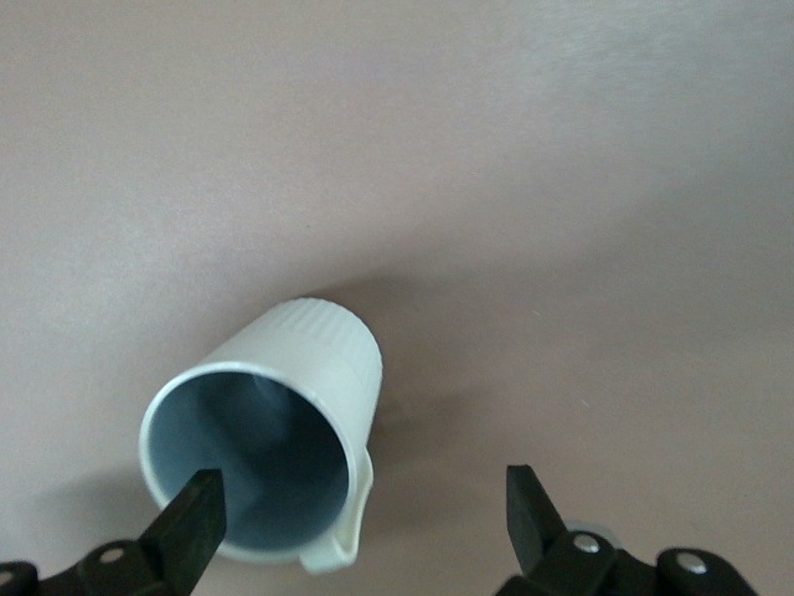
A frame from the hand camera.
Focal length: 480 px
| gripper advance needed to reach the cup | 2.7 inches. |
